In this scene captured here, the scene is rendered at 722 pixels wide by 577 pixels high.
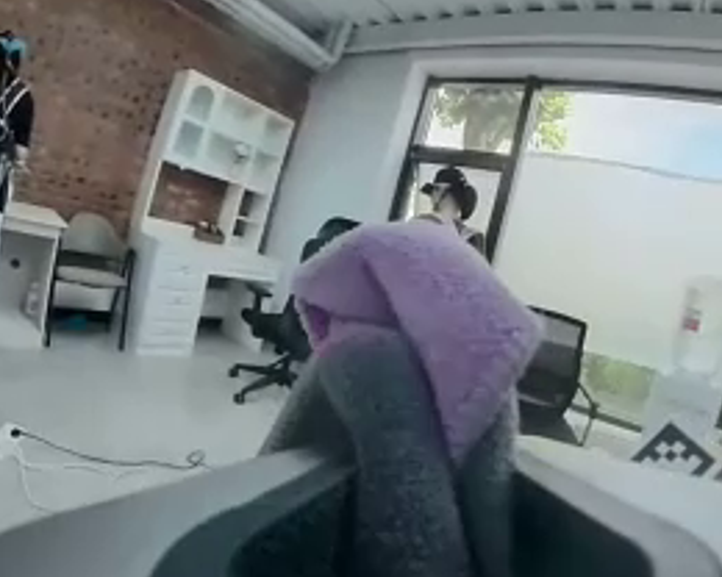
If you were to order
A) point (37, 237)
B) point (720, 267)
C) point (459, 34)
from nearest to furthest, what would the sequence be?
1. point (720, 267)
2. point (37, 237)
3. point (459, 34)

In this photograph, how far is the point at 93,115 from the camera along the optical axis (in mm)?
2506

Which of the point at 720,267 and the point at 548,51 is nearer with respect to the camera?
the point at 720,267

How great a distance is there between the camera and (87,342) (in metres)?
2.555

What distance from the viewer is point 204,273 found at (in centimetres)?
282.9

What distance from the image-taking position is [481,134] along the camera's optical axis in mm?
2955

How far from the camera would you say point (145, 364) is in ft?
8.428

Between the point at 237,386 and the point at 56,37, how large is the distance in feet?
8.346

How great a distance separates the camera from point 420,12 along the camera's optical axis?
2.767 m

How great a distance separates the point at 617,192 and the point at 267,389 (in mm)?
2639

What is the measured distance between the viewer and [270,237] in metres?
3.848

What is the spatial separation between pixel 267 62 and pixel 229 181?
1165mm

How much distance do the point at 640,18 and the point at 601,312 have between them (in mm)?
1890

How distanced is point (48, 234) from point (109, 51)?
1.344 m

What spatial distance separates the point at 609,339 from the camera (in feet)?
7.723

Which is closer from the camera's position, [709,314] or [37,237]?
[709,314]

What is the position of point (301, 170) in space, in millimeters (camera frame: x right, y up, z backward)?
(-560, 1061, -3705)

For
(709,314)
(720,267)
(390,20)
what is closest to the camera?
(709,314)

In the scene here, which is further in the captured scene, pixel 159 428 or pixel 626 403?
pixel 626 403

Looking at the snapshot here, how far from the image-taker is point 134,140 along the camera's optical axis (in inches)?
109.67

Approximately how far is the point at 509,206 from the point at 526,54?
1.094m

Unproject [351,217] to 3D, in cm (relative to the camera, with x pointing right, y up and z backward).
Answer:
(-8.4, 56.1, -330.2)

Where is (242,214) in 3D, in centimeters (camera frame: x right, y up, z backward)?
(-102.2, 61.4, -353.6)
